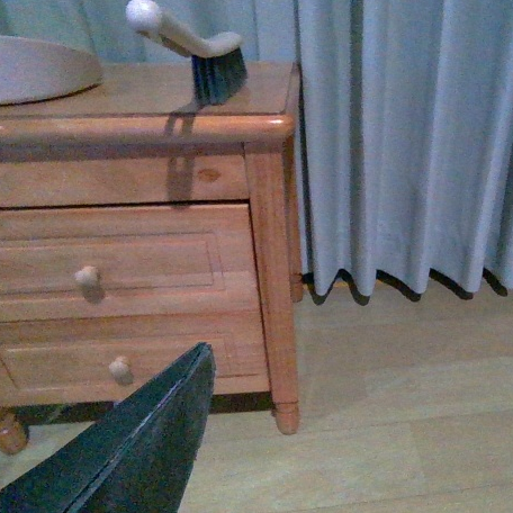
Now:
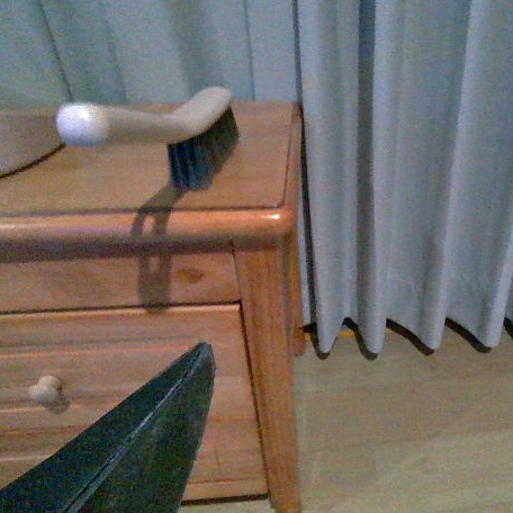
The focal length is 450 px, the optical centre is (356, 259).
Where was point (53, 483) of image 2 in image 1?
on the gripper
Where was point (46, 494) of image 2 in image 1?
on the gripper
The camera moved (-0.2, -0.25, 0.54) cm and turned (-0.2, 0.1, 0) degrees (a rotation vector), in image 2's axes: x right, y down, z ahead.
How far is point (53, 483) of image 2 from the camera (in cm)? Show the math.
In image 1: it moves with the camera, so can't triangulate
Depth ≈ 6.3 cm
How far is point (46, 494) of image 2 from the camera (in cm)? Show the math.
In image 1: it moves with the camera, so can't triangulate
Depth ≈ 6.1 cm
